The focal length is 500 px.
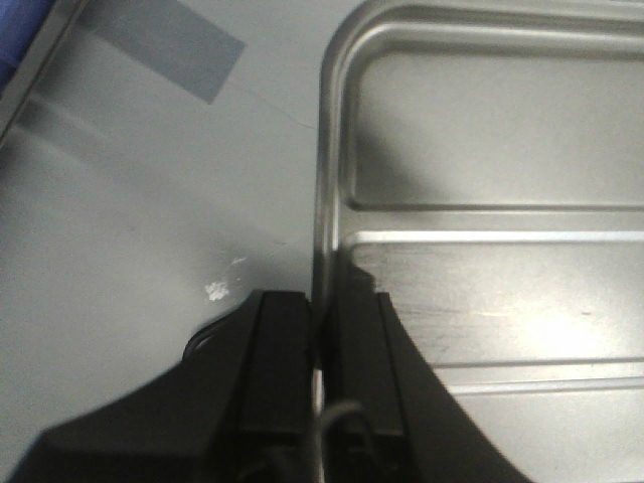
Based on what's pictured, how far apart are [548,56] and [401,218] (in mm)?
58

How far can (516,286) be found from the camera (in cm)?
13.8

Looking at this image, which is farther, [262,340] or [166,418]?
[262,340]

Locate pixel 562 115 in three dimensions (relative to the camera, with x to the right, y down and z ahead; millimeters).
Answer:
(68, -28, 135)

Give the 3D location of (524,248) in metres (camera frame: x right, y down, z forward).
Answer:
(0.058, 0.008, 0.137)

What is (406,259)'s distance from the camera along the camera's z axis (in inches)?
5.25

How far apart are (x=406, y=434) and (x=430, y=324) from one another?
7.4 centimetres

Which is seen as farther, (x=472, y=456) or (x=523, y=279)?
(x=523, y=279)

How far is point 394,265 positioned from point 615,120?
7.2 centimetres

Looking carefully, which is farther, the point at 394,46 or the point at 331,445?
the point at 394,46

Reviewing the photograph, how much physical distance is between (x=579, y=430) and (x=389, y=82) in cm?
11.8

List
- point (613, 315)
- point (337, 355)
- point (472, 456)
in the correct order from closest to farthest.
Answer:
point (472, 456)
point (337, 355)
point (613, 315)

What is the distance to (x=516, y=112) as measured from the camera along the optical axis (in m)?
0.133

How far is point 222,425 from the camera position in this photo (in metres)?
0.063

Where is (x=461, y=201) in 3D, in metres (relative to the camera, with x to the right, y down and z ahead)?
(0.040, -0.005, 0.134)

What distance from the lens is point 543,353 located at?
0.476 ft

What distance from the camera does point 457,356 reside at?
14.1 cm

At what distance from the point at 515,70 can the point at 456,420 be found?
98 mm

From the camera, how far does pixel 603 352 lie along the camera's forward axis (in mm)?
147

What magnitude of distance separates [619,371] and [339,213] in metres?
0.097

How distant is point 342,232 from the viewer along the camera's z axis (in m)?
0.130

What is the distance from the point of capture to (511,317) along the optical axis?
14.0 centimetres

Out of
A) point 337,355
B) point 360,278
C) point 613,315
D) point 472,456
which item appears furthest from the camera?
point 613,315
